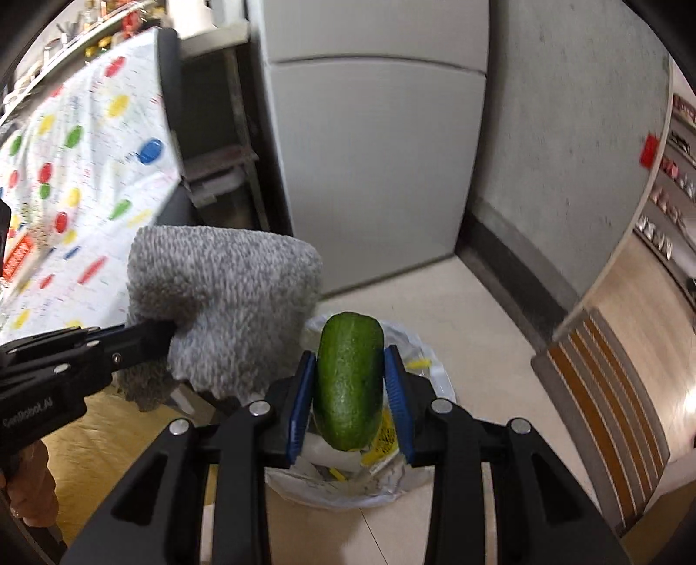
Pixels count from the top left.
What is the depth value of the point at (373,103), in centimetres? 41 centimetres
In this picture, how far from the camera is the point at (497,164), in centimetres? 62 centimetres
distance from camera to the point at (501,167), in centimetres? 61 centimetres
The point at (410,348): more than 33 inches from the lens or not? no
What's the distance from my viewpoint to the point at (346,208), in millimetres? 571 millimetres
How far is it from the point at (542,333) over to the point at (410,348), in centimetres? 57 centimetres
